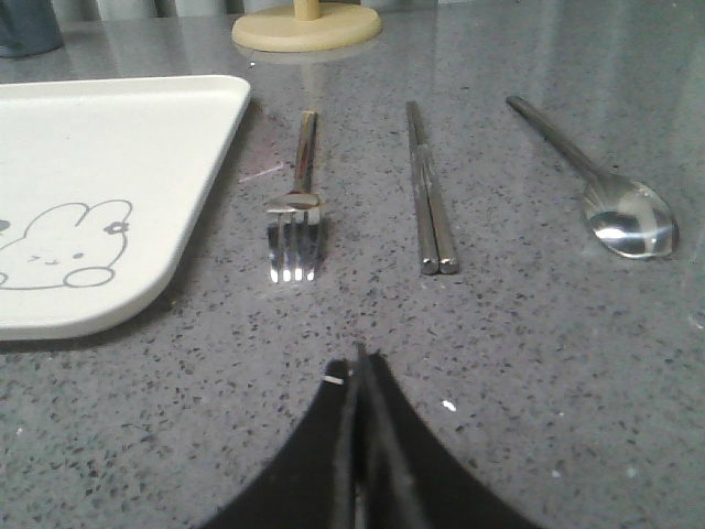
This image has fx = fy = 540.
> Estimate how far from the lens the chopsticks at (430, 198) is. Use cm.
26.5 cm.
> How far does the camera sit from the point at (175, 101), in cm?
39.6 cm.
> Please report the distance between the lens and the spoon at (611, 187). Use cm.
24.7 cm.
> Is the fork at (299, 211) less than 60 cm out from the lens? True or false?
True.
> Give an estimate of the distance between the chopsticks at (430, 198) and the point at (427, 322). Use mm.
86 mm.
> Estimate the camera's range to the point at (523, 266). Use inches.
8.7 in.
